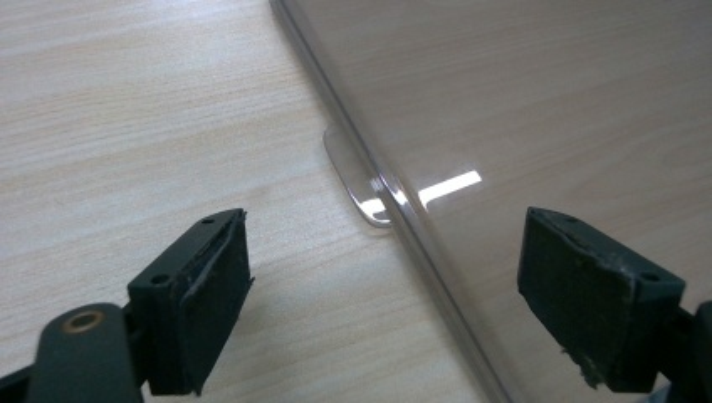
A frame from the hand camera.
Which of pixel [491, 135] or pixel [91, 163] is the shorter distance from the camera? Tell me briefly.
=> Between pixel [491, 135] and pixel [91, 163], the lens is nearest to pixel [91, 163].
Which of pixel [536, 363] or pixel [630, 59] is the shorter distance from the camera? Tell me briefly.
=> Between pixel [536, 363] and pixel [630, 59], the lens is nearest to pixel [536, 363].
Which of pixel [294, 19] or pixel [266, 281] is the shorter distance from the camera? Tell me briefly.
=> Between pixel [294, 19] and pixel [266, 281], the lens is nearest to pixel [266, 281].
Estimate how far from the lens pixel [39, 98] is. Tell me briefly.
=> The estimated depth of pixel [39, 98] from the camera is 5.8in.
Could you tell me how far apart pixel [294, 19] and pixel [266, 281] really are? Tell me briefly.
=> distance from pixel [294, 19] to pixel [266, 281] is roughly 5.0in
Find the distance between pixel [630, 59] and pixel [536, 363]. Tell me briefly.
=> Measured point to point, pixel [630, 59] and pixel [536, 363] are 6.9in apart.
